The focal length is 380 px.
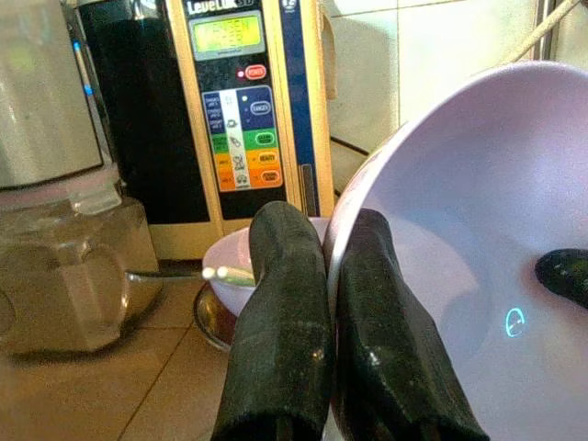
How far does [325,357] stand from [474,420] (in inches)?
0.90

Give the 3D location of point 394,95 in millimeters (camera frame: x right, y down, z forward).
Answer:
(131, -165, 490)

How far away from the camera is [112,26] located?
337 millimetres

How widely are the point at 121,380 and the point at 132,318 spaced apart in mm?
58

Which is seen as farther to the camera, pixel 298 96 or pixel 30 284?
pixel 298 96

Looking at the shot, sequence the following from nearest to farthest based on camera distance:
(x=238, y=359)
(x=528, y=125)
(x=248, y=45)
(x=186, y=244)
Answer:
(x=238, y=359) → (x=528, y=125) → (x=248, y=45) → (x=186, y=244)

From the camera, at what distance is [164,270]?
0.417 meters

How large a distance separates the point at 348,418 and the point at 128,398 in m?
0.248

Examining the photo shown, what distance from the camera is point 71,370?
293 millimetres

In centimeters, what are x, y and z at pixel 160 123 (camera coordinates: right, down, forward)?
(-13.1, -9.4, 36.2)

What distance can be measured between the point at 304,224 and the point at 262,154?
28.4 centimetres

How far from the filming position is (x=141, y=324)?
337 mm

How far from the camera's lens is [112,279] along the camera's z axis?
0.299 meters

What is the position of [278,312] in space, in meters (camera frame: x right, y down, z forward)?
(-0.003, 0.015, 0.060)

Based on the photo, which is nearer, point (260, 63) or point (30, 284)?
point (30, 284)

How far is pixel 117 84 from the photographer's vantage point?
0.354 m

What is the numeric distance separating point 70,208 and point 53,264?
0.042 metres

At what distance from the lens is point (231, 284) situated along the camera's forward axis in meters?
0.258

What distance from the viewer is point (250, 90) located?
0.345 metres

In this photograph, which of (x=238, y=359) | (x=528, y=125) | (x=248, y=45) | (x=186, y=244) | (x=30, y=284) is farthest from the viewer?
(x=186, y=244)

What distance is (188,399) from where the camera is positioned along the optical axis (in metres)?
0.252

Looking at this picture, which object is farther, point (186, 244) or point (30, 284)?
point (186, 244)

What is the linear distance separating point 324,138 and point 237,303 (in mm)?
180
